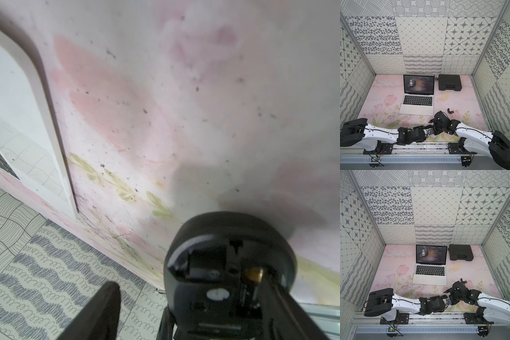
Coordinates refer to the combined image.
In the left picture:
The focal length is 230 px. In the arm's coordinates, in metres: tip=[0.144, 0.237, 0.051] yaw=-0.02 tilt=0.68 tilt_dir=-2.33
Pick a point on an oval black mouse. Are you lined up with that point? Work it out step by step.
Oval black mouse: at (231, 245)
Where the gripper would land if lowered straight down: (196, 275)
Offset right in the image ≈ 0.009 m
Offset up in the image ≈ 0.012 m
Image right, in the arm's axes = (cos(yaw), sin(yaw)) = (cos(-0.02), sin(-0.02)) = (1.000, -0.020)
Image up, in the arm's axes = (-sin(yaw), cos(yaw)) = (0.020, 1.000)
Move = offset right × image right + offset up × image up = 0.009 × (1.000, -0.020) + 0.012 × (0.020, 1.000) = (0.009, 0.012) m
Goal = tip + move = (0.144, 0.237) + (0.009, 0.012) = (0.153, 0.249) m
Distance to move = √(0.009² + 0.012²) = 0.015 m
Lined up (within 0.02 m)? 0.015 < 0.02, so yes
